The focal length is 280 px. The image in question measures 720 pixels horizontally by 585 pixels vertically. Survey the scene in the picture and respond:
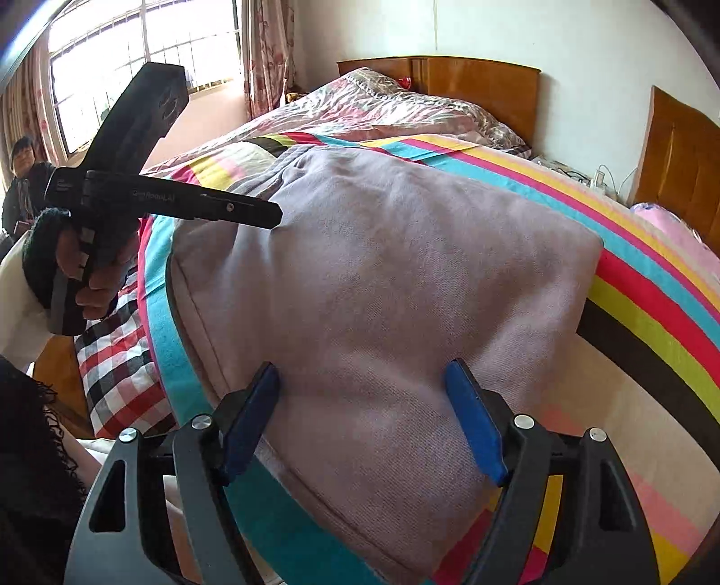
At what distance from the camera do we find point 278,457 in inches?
3.56

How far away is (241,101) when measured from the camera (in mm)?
1674

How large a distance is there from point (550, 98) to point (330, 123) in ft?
3.951

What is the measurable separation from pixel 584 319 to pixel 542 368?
96mm

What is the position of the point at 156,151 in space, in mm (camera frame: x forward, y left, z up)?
(1441, 1556, 1106)

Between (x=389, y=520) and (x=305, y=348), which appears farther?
(x=305, y=348)

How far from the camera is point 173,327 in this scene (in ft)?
0.620

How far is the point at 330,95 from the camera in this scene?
54.88 inches

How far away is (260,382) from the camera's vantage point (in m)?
0.094

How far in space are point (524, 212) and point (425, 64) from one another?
5.667ft

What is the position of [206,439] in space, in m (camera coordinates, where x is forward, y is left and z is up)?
(0.064, 0.045, -0.041)

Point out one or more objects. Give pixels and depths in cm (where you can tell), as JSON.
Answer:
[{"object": "person", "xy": [21, 180]}, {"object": "checked sheet", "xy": [117, 359]}, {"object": "pants", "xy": [395, 288], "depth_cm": 13.7}]

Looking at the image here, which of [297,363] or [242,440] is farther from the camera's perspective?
[297,363]

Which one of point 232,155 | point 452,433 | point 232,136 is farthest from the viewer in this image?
point 232,136

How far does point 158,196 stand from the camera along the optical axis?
4.34 inches

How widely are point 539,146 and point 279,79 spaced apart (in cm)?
189.5

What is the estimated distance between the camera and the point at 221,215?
0.149 m

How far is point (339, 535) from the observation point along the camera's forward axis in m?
0.072
